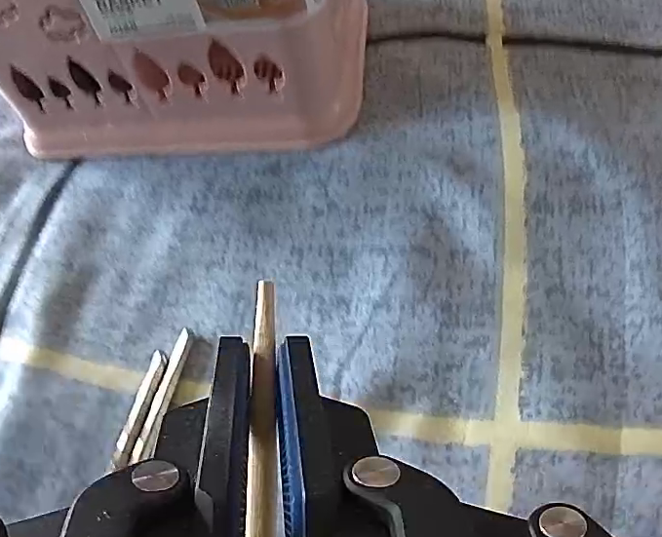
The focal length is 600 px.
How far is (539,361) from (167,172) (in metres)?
0.144

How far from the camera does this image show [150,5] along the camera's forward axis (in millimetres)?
165

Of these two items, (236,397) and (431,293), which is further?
(431,293)

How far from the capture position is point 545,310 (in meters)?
0.165

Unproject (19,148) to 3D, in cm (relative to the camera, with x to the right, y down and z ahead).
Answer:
(-13.7, -5.1, 23.6)

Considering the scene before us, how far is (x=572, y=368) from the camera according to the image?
6.09 inches

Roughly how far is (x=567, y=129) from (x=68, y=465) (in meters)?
0.195

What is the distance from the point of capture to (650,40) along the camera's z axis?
0.211m

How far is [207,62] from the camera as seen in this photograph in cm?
18.8

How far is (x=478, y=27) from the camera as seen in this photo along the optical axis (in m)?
0.227

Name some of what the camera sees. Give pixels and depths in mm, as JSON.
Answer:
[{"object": "blue cloth", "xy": [650, 186], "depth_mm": 176}]

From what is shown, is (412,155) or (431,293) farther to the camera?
(412,155)

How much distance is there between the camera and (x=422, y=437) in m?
0.154

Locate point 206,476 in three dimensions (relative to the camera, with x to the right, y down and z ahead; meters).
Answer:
(-0.017, 0.031, 0.083)

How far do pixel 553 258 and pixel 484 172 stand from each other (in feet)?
0.123

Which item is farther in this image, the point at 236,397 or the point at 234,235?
the point at 234,235

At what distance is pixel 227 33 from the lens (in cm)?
17.5

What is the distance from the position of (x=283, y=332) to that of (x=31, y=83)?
5.36 inches
